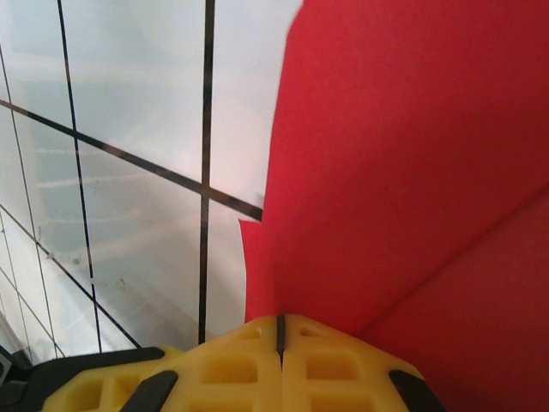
Please estimate how far the point at <147, 188> lies from the point at <303, 331>. Answer in mm. Leave out the unit.
=> 85
Compute the depth of the point at <96, 201> in camera coordinates. Answer in mm. Leave out the unit.
=> 167
I need to know: is the point at <197, 34> nearer the camera than the point at <147, 188> is?
=> yes
Which is closer to the camera if you compare the point at <200, 242> and the point at <303, 331>?
=> point at <303, 331>
For this image, determine the depth of the point at <304, 140>. Answer in mm. Leave out the unit.
=> 76
camera to the point at <279, 198> distance pls
Answer in mm. Leave out the unit.
=> 85
